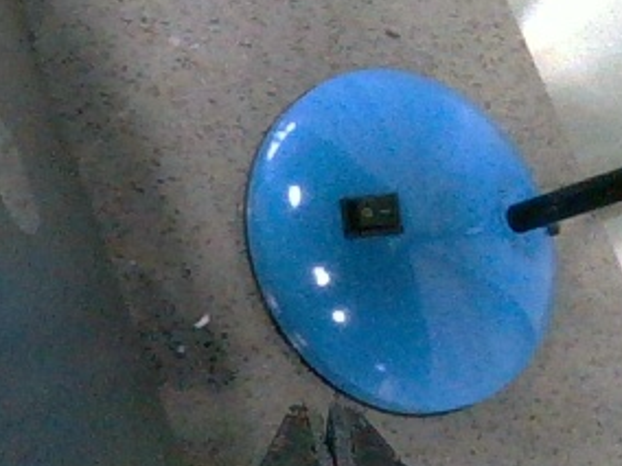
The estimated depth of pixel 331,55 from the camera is 37.0 cm.
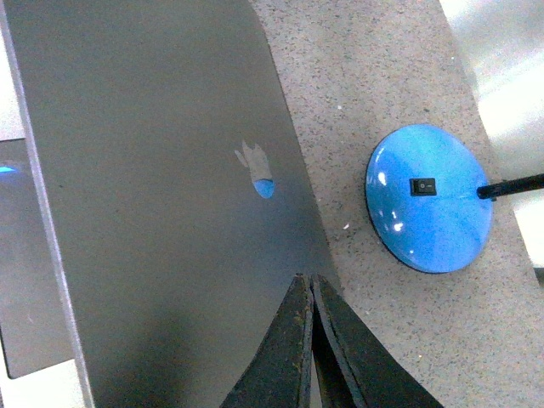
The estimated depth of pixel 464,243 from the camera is 30.4 cm.
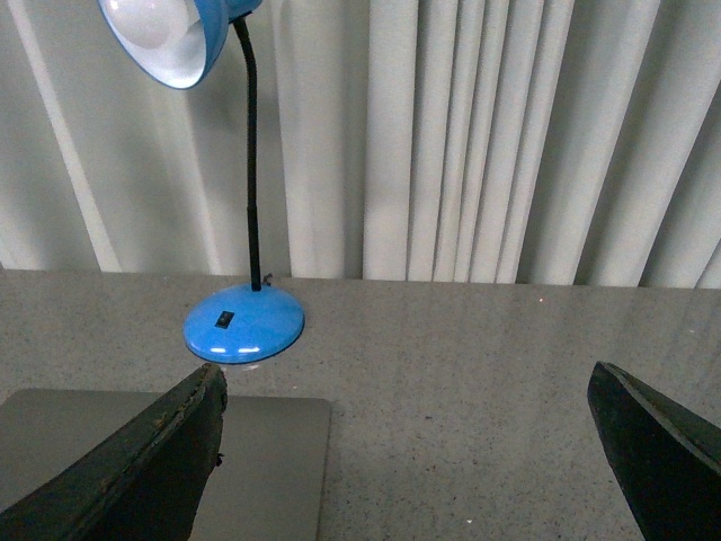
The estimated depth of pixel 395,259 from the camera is 61.8 cm.
